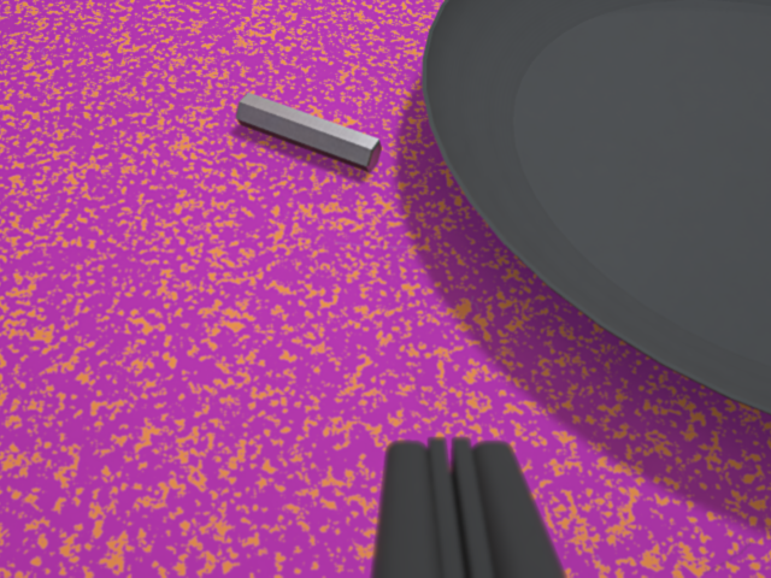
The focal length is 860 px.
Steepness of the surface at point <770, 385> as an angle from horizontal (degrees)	28°
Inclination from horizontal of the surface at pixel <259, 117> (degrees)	60°
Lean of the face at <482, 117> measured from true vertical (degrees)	63°
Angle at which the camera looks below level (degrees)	49°
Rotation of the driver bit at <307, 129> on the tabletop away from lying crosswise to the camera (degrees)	24°
